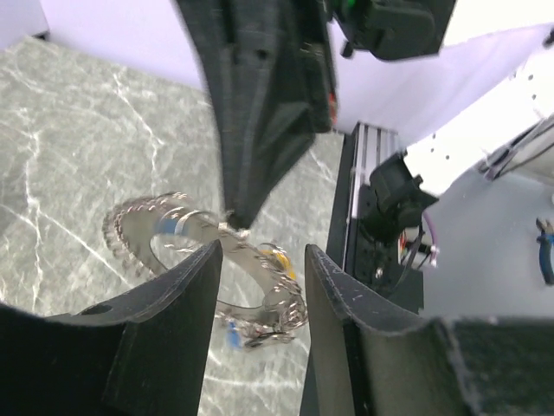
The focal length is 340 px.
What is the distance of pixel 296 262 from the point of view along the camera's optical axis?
507mm

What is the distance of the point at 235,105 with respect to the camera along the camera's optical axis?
0.161 metres

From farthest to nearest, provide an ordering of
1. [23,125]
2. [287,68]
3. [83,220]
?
1. [23,125]
2. [83,220]
3. [287,68]

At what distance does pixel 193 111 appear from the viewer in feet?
2.186

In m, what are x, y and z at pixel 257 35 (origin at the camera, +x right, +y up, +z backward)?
(-0.008, 0.078, -0.151)

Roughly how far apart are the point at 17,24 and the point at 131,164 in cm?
42.8

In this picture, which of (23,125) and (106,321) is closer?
(106,321)

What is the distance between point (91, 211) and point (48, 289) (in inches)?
4.89

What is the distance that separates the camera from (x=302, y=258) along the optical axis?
512 millimetres

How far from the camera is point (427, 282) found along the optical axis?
0.528 meters

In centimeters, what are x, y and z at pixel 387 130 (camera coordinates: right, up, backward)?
(24.8, 17.7, -75.2)

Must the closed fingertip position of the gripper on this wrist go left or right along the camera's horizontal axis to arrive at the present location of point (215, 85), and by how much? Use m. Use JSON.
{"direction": "left", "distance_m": 0.024}

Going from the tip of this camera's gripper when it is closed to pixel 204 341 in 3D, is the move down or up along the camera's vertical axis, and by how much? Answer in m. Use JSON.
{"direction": "down", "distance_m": 0.028}

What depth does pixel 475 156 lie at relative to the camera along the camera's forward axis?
39.8 centimetres

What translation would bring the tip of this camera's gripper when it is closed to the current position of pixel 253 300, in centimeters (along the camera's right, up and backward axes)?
(-2.5, -10.4, -30.8)

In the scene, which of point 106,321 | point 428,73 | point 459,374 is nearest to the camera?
point 459,374

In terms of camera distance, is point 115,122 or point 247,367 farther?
point 115,122

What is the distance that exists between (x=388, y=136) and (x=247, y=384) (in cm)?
57.8

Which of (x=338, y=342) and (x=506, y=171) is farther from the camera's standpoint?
(x=506, y=171)

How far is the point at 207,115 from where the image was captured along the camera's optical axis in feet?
2.190

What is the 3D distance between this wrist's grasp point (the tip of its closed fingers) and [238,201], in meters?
0.028

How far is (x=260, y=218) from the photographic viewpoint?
0.542m

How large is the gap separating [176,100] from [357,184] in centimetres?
39.2

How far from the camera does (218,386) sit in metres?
0.387

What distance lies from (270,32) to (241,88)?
0.090 ft

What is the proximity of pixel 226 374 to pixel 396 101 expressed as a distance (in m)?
0.599

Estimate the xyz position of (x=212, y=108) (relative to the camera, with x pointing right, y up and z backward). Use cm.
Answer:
(-3.1, 5.0, -16.7)
